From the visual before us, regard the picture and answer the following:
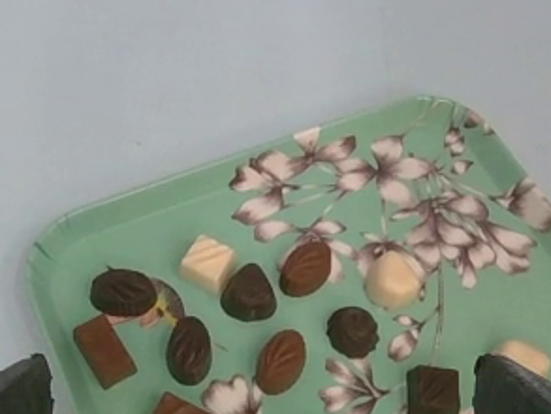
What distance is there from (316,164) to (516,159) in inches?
5.01

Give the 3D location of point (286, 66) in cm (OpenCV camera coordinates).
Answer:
(0.8, -9.6, 52.6)

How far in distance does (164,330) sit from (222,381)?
4.3 centimetres

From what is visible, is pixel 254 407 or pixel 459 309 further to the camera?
pixel 459 309

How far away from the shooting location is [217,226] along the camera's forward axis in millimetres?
440

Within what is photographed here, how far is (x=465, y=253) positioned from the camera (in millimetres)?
448

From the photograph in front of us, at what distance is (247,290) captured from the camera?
0.40 m

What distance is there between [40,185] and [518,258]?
0.968ft

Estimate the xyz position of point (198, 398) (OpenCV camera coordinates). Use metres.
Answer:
(-0.041, 0.101, 0.379)

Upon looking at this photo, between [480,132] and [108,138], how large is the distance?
242 mm

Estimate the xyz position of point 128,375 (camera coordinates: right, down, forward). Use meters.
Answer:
(-0.077, 0.089, 0.378)

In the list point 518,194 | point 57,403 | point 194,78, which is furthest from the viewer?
point 194,78

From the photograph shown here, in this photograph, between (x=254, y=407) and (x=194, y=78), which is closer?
(x=254, y=407)

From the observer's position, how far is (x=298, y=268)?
0.42 meters

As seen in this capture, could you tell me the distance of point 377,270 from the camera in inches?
16.58

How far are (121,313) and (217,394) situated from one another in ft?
0.23

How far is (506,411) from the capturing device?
0.13 meters

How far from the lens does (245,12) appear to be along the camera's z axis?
0.55 m

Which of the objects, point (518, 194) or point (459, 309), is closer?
point (459, 309)

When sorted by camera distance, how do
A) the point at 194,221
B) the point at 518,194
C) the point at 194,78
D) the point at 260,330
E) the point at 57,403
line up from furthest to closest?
the point at 194,78
the point at 518,194
the point at 194,221
the point at 260,330
the point at 57,403

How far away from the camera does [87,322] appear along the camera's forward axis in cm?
38.4

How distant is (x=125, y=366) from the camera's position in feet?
1.23

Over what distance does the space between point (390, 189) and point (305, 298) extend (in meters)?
0.10
